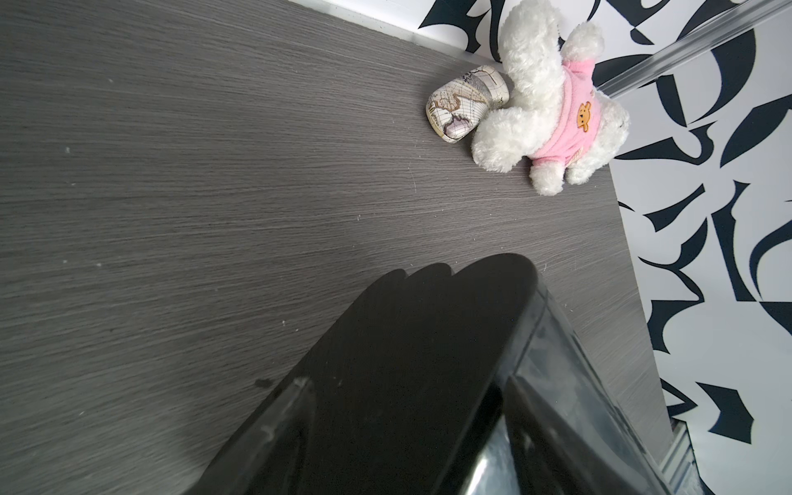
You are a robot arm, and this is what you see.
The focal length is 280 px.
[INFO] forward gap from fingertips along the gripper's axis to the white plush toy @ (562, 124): 35 centimeters
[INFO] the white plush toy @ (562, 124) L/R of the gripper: Right
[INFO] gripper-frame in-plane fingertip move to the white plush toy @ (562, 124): 22 centimeters to the right, then 5 centimeters up
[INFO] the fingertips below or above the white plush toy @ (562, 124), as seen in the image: Below
